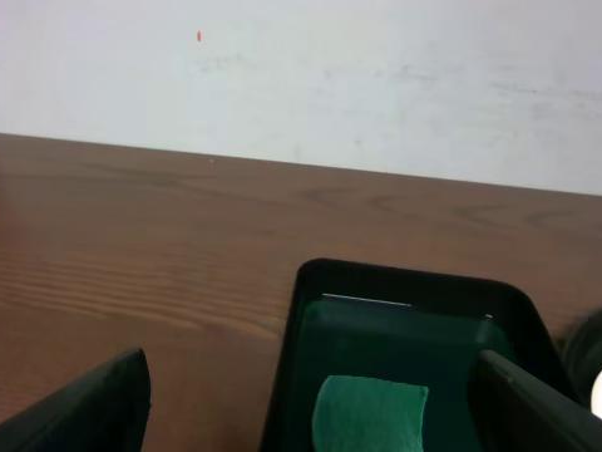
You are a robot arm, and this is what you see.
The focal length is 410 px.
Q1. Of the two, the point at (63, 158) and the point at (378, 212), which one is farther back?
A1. The point at (63, 158).

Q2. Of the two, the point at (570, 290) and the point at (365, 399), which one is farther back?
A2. The point at (570, 290).

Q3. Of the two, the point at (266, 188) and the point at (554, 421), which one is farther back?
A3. The point at (266, 188).

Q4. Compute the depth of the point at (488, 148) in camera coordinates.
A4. 56.1 centimetres.

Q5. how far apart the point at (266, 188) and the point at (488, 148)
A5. 31.4 centimetres.

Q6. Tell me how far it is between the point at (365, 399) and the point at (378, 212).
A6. 28.8 centimetres.

